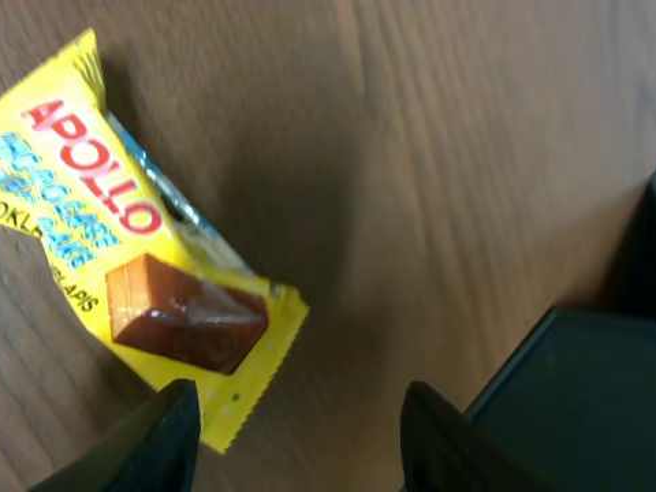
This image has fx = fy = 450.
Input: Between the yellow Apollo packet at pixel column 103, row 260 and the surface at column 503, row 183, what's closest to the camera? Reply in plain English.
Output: Measured from the camera, the closer of the yellow Apollo packet at pixel column 103, row 260 and the surface at column 503, row 183 is the yellow Apollo packet at pixel column 103, row 260.
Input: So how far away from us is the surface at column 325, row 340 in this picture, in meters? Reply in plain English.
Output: Relative to the camera, the surface at column 325, row 340 sits at a depth of 0.172 metres.
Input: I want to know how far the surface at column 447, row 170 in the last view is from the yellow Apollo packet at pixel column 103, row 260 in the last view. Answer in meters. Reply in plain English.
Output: The direct distance between the surface at column 447, row 170 in the last view and the yellow Apollo packet at pixel column 103, row 260 in the last view works out to 0.157 metres.
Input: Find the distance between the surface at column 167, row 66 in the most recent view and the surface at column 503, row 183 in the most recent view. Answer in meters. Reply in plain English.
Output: The straight-line distance between the surface at column 167, row 66 in the most recent view and the surface at column 503, row 183 in the most recent view is 0.176 metres.
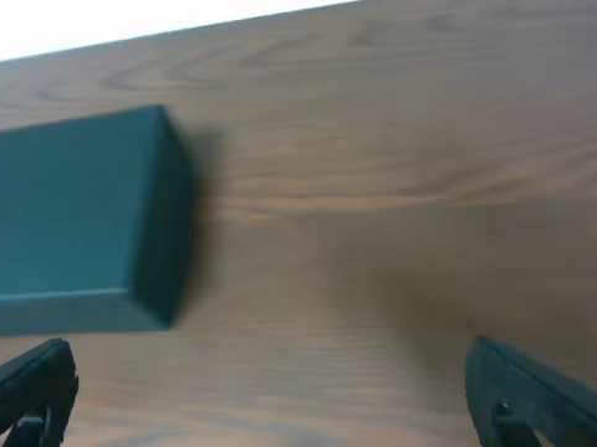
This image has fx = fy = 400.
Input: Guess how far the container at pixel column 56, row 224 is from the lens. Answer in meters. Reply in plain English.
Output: The estimated depth of the container at pixel column 56, row 224 from the camera is 0.294 metres.
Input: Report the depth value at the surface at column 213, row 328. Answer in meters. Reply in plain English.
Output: The distance from the camera to the surface at column 213, row 328 comes out to 0.321 metres.
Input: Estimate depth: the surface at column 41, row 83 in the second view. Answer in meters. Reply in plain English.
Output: The depth at the surface at column 41, row 83 in the second view is 0.555 metres.
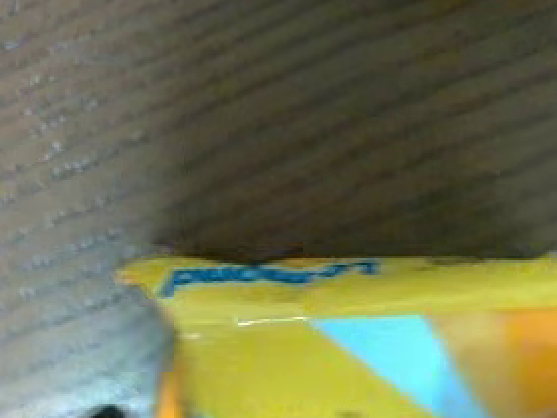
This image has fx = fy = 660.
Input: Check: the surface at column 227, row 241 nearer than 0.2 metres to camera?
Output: Yep
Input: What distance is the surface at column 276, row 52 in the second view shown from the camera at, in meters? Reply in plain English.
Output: From the lens, the surface at column 276, row 52 in the second view shown is about 0.514 metres away.
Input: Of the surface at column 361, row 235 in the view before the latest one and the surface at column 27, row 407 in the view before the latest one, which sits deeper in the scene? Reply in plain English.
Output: Seen from the camera, of the surface at column 361, row 235 in the view before the latest one and the surface at column 27, row 407 in the view before the latest one the further one is the surface at column 361, row 235 in the view before the latest one.
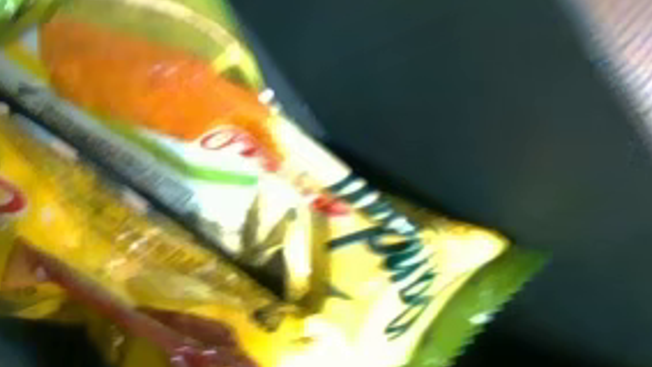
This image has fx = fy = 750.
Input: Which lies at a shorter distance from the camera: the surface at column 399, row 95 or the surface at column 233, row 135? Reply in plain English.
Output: Looking at the surface at column 399, row 95 and the surface at column 233, row 135, what sits nearer the lens is the surface at column 233, row 135.
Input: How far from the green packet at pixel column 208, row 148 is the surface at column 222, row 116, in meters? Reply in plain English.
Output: Straight-line distance, the surface at column 222, row 116 to the green packet at pixel column 208, row 148: 0.007 metres.
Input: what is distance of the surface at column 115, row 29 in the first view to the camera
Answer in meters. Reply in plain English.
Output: The surface at column 115, row 29 in the first view has a depth from the camera of 0.124 metres.
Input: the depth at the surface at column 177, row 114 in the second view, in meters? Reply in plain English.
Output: Relative to the camera, the surface at column 177, row 114 in the second view sits at a depth of 0.474 metres.
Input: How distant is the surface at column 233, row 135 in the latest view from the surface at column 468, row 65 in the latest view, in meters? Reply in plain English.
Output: A string stretched from the surface at column 468, row 65 in the latest view to the surface at column 233, row 135 in the latest view would measure 0.048 metres.
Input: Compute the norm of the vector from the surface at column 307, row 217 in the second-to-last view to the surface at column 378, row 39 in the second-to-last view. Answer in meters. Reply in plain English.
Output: The direct distance between the surface at column 307, row 217 in the second-to-last view and the surface at column 378, row 39 in the second-to-last view works out to 0.031 metres.
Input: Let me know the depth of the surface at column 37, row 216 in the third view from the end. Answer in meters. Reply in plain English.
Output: The distance from the camera to the surface at column 37, row 216 in the third view from the end is 0.300 metres.
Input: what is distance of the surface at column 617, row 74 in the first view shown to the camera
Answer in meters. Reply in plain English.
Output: The surface at column 617, row 74 in the first view shown appears at a camera distance of 0.307 metres.
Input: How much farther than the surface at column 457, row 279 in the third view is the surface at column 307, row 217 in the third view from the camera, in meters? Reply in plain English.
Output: The depth of the surface at column 307, row 217 in the third view exceeds that of the surface at column 457, row 279 in the third view by 0.027 metres.
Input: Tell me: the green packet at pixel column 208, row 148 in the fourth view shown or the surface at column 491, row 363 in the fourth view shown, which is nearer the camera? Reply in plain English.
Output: Of the two, the green packet at pixel column 208, row 148 in the fourth view shown and the surface at column 491, row 363 in the fourth view shown, the one nearest the camera is the green packet at pixel column 208, row 148 in the fourth view shown.
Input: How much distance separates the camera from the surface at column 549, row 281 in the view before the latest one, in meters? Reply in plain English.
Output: The range from the camera to the surface at column 549, row 281 in the view before the latest one is 0.080 metres.
